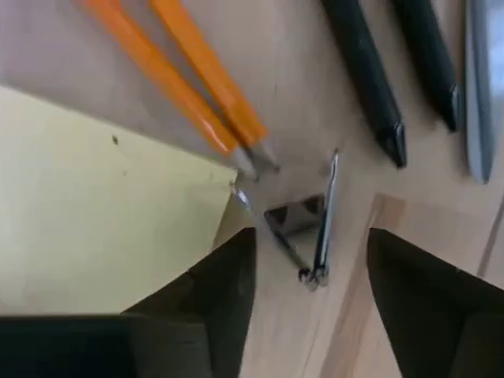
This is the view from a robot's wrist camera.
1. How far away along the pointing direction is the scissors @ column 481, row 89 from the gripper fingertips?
Approximately 1.5 cm
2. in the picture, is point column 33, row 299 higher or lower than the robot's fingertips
Lower
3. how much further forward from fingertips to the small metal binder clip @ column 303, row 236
Approximately 0.5 cm
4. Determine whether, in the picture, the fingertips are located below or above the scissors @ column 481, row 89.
Below
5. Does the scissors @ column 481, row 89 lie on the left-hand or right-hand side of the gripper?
Right
